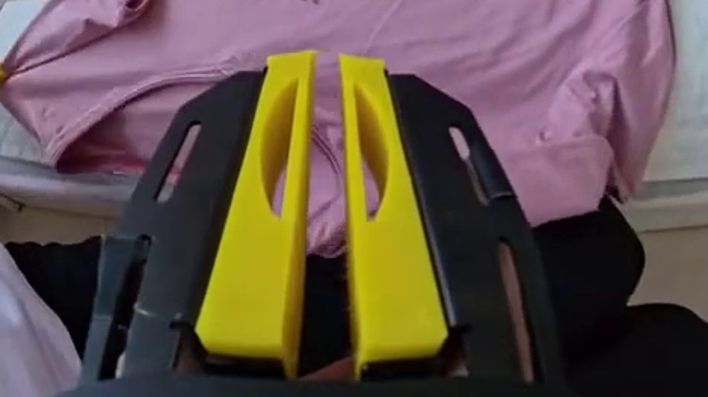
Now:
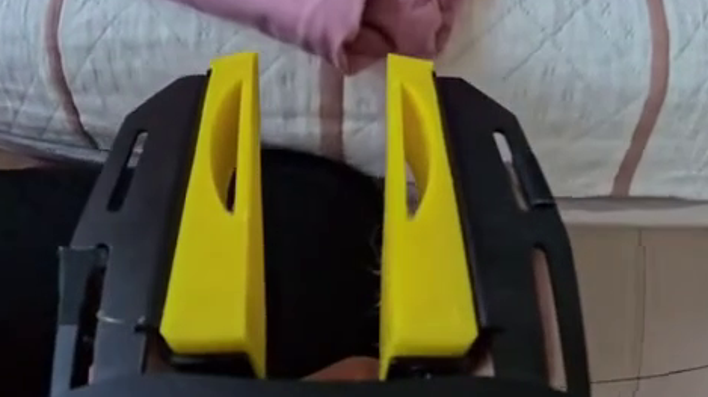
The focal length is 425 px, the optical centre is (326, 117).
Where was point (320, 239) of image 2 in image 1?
[580, 226]
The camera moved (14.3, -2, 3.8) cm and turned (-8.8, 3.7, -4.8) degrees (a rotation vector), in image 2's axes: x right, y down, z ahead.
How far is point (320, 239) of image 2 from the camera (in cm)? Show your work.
Match in image 1: (580, 226)
Lens distortion: too large to triangulate
Depth by eye ≈ 21.7 cm
